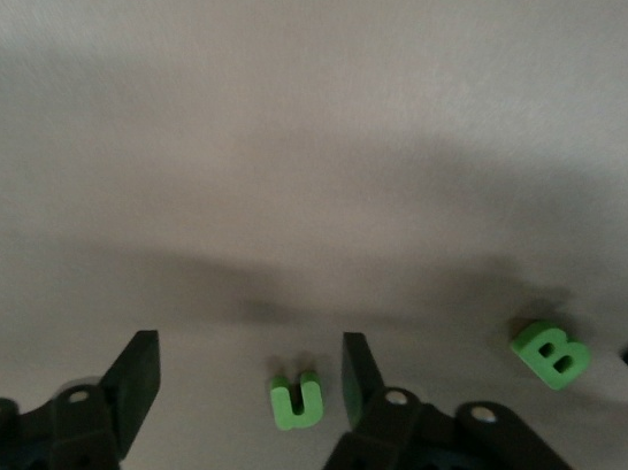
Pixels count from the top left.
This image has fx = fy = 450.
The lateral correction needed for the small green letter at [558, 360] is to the right.
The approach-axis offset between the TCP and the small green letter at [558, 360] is 4.5 cm.
